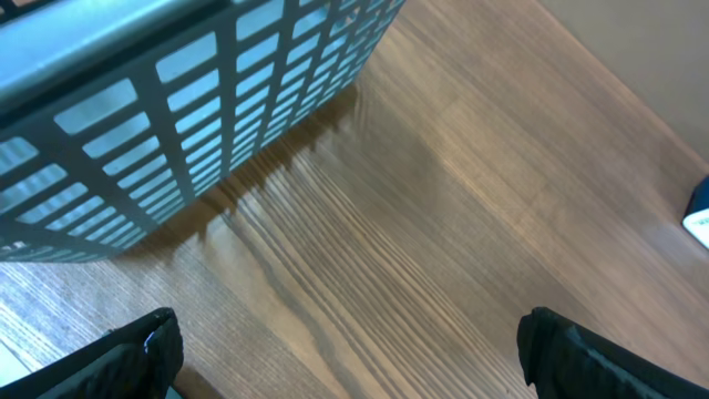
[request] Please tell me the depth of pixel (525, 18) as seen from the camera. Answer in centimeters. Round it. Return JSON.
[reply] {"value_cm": 57}
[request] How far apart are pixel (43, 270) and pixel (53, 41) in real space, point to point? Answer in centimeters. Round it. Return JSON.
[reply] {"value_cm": 28}
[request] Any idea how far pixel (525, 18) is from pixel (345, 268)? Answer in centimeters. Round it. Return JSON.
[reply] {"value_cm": 51}
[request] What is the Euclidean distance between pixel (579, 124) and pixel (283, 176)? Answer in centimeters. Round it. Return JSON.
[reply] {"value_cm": 45}
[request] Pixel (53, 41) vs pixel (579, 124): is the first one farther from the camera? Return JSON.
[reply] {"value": false}
